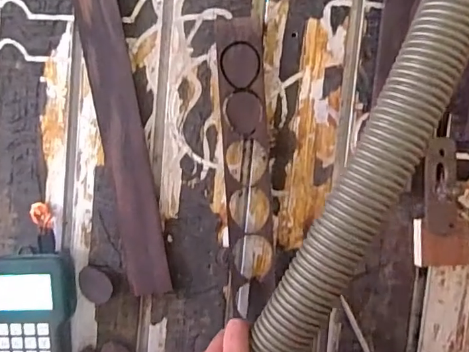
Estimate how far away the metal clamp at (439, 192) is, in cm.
49.9
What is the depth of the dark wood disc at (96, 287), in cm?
55.2
